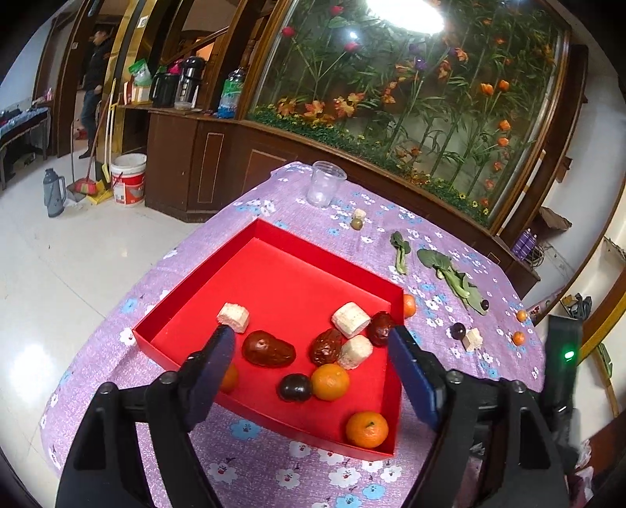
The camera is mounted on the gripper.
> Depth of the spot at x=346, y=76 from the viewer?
The depth is 102.8 cm.
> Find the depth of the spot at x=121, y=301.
Roughly 19.0 cm from the viewpoint.
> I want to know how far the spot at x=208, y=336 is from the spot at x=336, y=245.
Approximately 27.4 cm.
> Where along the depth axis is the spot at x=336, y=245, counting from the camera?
Estimated at 41.6 cm.
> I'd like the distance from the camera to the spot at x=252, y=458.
13.6 cm.
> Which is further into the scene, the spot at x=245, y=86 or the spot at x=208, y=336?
That's the spot at x=245, y=86.
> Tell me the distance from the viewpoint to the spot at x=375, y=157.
Around 128.0 cm.
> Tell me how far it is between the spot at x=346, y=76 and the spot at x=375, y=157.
Roughly 51.8 cm in a straight line.
